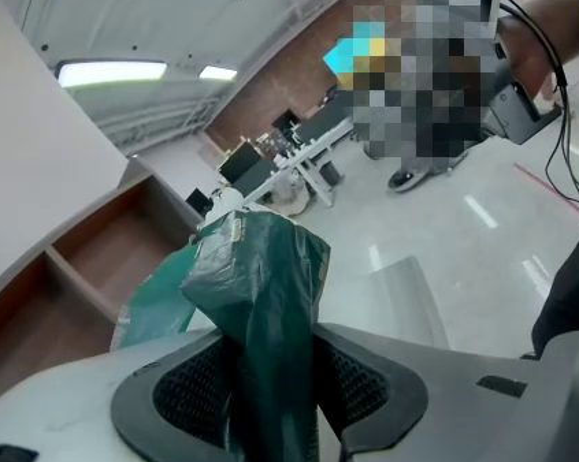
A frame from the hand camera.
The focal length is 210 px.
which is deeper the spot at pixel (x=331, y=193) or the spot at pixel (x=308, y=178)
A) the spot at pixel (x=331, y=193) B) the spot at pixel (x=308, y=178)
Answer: A
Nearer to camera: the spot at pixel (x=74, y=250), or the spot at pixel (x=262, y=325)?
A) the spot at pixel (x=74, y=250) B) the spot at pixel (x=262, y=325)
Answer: B
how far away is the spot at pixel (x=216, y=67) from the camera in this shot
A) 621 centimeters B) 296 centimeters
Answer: B
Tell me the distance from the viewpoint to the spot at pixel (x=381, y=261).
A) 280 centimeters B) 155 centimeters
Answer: B
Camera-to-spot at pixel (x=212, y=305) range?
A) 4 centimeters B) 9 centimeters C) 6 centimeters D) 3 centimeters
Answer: B
